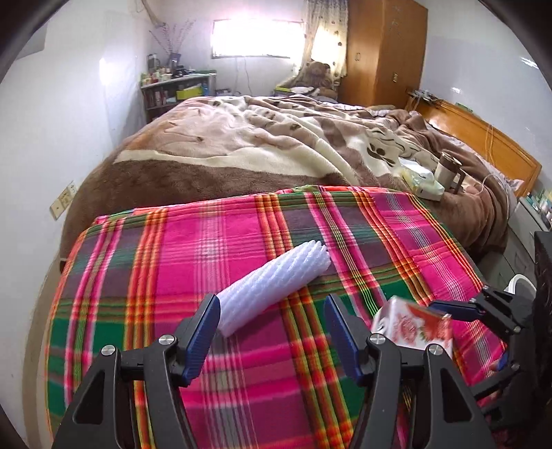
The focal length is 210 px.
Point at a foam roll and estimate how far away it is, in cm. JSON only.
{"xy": [290, 271], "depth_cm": 16.4}
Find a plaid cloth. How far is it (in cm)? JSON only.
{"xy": [271, 385], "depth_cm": 12.7}
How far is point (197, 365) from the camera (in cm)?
7.3
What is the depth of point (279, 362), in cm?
14.0
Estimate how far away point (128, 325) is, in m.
0.14
